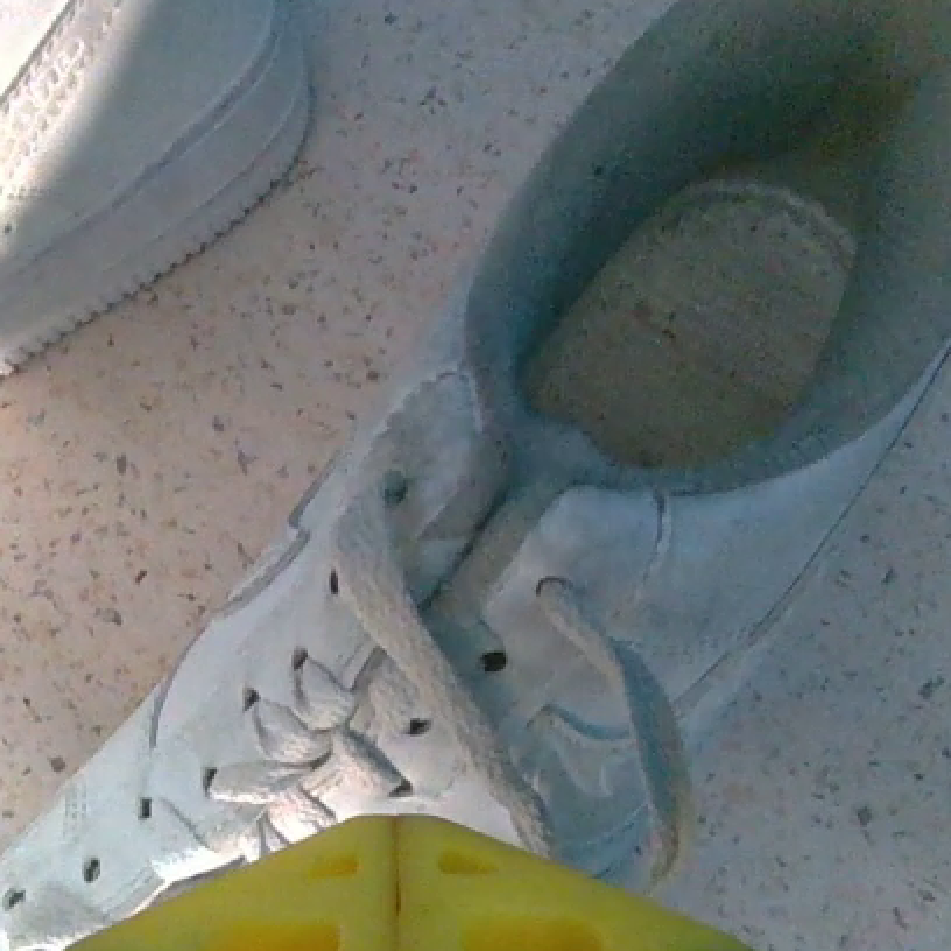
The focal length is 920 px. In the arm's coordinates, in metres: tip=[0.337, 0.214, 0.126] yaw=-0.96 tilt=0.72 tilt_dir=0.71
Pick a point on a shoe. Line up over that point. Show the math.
Shoe: pixel (504, 618)
Going straight down, the gripper lands at: (441, 807)
Offset right in the picture: about 0.012 m
Offset up in the picture: about 0.027 m
Picture right, in the arm's axes = (cos(yaw), sin(yaw)) = (cos(-0.96), sin(-0.96)) = (0.574, -0.819)
Picture up, in the arm's axes = (-sin(yaw), cos(yaw)) = (0.819, 0.574)
Move = offset right * picture right + offset up * picture up = 0.012 * (0.574, -0.819) + 0.027 * (0.819, 0.574) = (0.029, 0.006) m
New position = tip + move = (0.337, 0.214) + (0.029, 0.006) = (0.366, 0.220) m
Distance to move = sqrt(0.029^2 + 0.006^2) = 0.030 m
Lined up already (within 0.02 m)? 0.030 >= 0.02, so no
